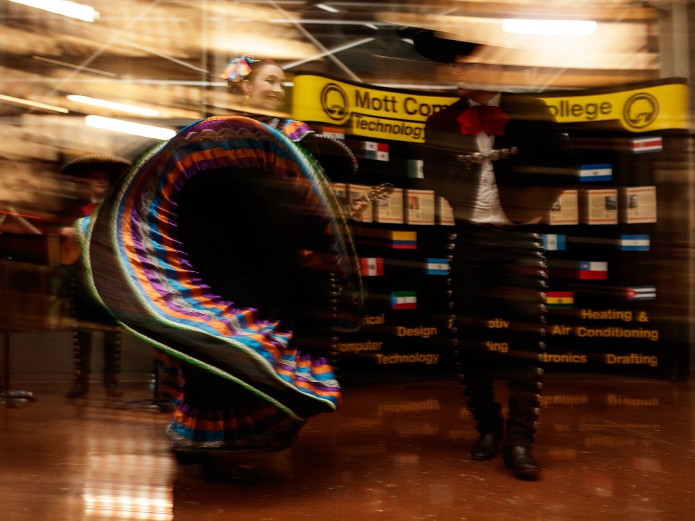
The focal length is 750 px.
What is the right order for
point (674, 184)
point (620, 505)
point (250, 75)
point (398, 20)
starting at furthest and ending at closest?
1. point (674, 184)
2. point (398, 20)
3. point (250, 75)
4. point (620, 505)

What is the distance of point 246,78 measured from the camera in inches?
99.1

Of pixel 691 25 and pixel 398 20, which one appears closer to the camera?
pixel 398 20

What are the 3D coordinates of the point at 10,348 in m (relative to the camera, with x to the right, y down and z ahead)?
(-2.20, 0.58, 4.87)

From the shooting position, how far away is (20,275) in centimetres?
484

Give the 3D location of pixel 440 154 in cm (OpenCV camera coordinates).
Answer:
(34, -39, 273)

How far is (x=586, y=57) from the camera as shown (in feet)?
12.9

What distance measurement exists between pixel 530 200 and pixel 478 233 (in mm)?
216

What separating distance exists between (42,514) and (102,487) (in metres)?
0.32

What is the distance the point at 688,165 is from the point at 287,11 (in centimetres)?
292

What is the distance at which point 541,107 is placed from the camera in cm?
267

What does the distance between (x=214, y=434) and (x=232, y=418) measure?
8 cm

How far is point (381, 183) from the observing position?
4669 millimetres

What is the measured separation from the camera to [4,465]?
2586 mm

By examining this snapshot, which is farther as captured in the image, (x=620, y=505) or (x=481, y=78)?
(x=481, y=78)

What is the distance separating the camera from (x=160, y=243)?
229 cm

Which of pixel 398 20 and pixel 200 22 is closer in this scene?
pixel 398 20

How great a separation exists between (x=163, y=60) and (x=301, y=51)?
97 centimetres

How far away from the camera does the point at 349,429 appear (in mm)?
3315

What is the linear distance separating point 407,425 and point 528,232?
3.89 ft

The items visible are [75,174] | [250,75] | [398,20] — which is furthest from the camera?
[75,174]

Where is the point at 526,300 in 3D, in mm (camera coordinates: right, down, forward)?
(624, 139, 2625)

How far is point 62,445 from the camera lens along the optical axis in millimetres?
2944
